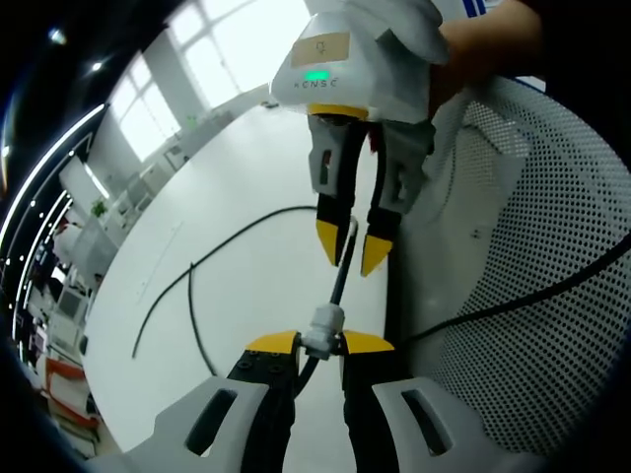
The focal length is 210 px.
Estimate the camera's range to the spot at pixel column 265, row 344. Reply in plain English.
Relative to the camera, the spot at pixel column 265, row 344 sits at a depth of 91 mm.
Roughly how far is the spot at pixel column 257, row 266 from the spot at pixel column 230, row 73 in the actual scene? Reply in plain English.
The spot at pixel column 230, row 73 lies at a distance from the spot at pixel column 257, row 266 of about 2670 mm.
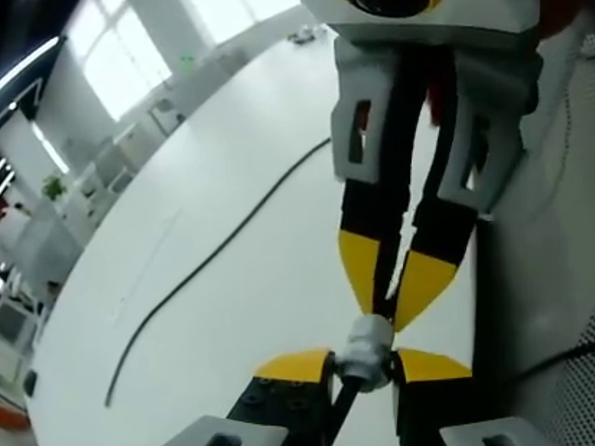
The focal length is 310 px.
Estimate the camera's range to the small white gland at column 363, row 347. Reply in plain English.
Relative to the camera, the small white gland at column 363, row 347 sits at a depth of 105 mm.
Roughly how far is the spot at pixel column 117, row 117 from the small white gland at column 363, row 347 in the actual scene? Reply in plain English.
The small white gland at column 363, row 347 lies at a distance from the spot at pixel column 117, row 117 of about 3998 mm.
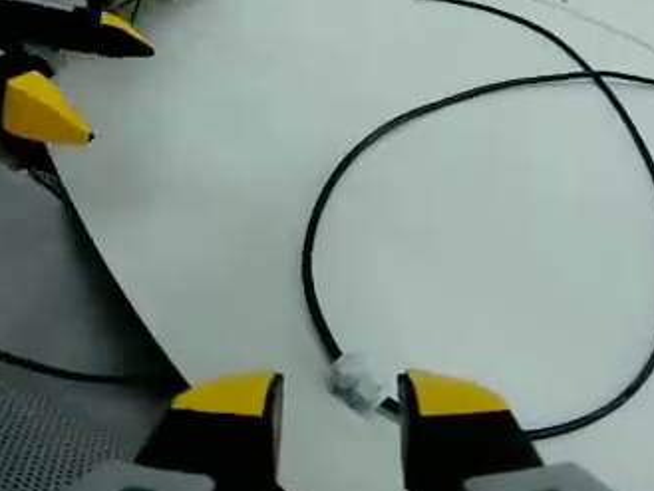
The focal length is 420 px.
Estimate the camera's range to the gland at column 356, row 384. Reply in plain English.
Relative to the camera, the gland at column 356, row 384 sits at a depth of 209 mm.
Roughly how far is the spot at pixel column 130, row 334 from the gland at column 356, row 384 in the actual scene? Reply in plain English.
The gland at column 356, row 384 lies at a distance from the spot at pixel column 130, row 334 of about 165 mm.
